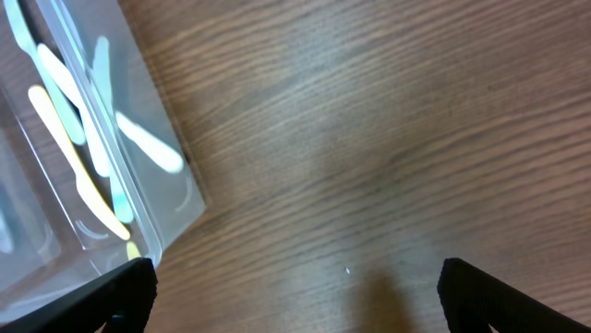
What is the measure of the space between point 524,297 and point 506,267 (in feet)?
0.774

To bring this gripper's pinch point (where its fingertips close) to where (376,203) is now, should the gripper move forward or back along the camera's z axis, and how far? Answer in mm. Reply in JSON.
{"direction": "forward", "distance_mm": 169}

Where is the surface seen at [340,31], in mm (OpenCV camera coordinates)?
(39, -109, 243)

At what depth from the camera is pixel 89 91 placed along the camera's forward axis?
0.284 meters

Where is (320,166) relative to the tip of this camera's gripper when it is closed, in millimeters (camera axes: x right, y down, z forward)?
(25, -34, 172)

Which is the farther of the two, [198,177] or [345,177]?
[198,177]

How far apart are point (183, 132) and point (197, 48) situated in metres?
0.078

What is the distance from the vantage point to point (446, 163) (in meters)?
0.248

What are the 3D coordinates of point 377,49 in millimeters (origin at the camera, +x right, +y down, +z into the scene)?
(68, -93, 241)

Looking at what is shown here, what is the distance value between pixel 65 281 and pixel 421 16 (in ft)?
1.492

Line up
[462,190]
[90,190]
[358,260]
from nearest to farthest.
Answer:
[462,190]
[358,260]
[90,190]

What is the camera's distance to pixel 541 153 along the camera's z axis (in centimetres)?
23.4

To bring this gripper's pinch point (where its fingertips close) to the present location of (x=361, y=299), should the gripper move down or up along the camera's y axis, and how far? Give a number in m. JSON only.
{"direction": "down", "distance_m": 0.092}

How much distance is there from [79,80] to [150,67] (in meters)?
0.072

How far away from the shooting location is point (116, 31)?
27.7cm

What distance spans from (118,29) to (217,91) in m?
0.111

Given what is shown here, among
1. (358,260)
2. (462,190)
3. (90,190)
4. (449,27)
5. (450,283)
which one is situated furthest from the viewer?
(90,190)

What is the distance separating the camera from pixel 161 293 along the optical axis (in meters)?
0.324

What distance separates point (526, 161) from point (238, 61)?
9.90 inches

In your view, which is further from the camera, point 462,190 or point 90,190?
point 90,190

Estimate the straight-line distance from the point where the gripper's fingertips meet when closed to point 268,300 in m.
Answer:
0.231

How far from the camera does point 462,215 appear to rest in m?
0.253

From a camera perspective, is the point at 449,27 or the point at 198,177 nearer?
the point at 449,27

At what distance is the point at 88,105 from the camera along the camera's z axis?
0.275 meters

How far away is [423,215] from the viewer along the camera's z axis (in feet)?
0.848

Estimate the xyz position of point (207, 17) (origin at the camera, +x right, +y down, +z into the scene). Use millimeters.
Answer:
(-75, -129, 260)

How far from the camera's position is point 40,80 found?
301mm
